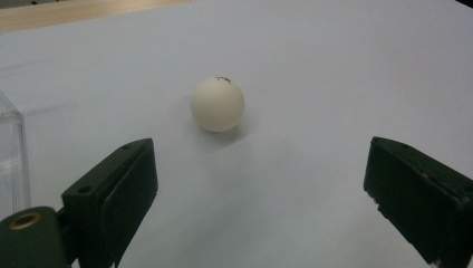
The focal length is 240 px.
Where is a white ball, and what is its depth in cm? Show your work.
Location: (218, 102)
Edge pixels: (218, 77), (218, 131)
Size in pixels = 131 - 77 = 54 px
Actual size ≈ 3.7 cm
Depth = focal length · actual size / size in pixels = 240 · 3.7 / 54 = 16.4 cm
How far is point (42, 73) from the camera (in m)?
0.20
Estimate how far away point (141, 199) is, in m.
0.08
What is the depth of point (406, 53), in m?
0.28
